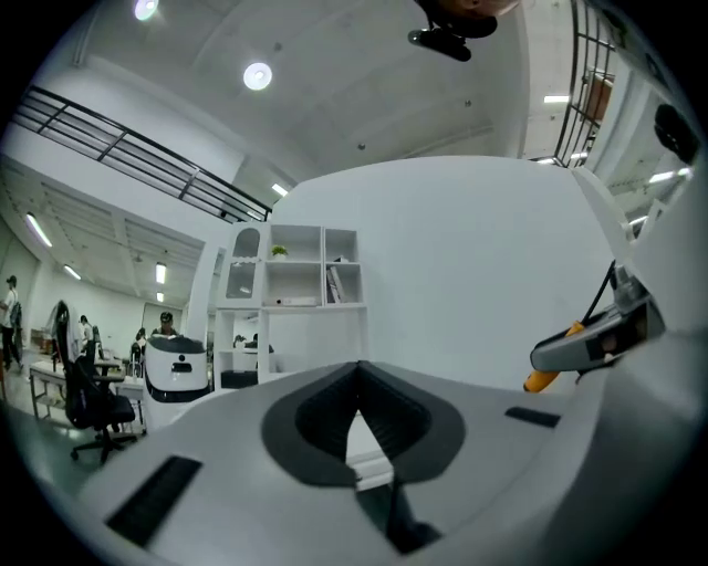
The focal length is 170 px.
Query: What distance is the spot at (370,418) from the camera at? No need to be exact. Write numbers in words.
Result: nine centimetres
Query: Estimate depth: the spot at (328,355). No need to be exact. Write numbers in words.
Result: one hundred forty-one centimetres
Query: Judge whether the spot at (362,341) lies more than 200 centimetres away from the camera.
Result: no
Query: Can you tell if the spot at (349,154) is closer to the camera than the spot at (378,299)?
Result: no
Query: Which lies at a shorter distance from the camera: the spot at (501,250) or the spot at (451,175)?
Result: the spot at (501,250)
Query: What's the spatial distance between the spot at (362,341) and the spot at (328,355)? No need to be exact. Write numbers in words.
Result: forty-five centimetres
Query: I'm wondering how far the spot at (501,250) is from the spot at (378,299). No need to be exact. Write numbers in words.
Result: ninety-four centimetres
